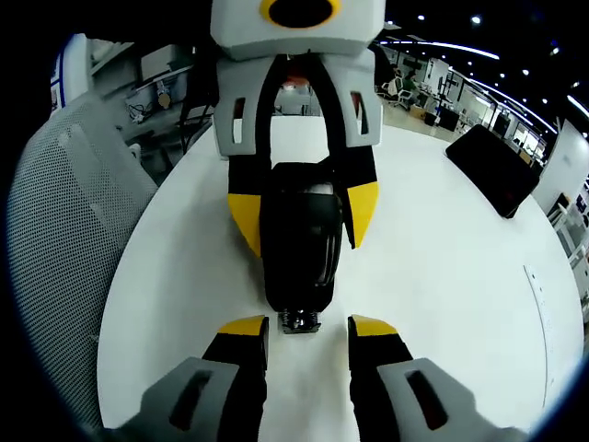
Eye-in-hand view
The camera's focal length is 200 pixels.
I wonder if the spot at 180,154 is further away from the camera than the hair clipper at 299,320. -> Yep
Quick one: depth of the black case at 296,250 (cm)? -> Looking through the camera, the black case at 296,250 is about 9.6 centimetres away.
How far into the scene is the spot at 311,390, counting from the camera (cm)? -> The estimated depth of the spot at 311,390 from the camera is 9.6 centimetres.
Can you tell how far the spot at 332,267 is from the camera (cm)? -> Relative to the camera, the spot at 332,267 sits at a depth of 10.2 centimetres.
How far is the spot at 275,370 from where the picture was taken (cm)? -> Relative to the camera, the spot at 275,370 sits at a depth of 10.6 centimetres.
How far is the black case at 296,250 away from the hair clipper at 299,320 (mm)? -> The real-world distance between the black case at 296,250 and the hair clipper at 299,320 is approximately 51 millimetres.
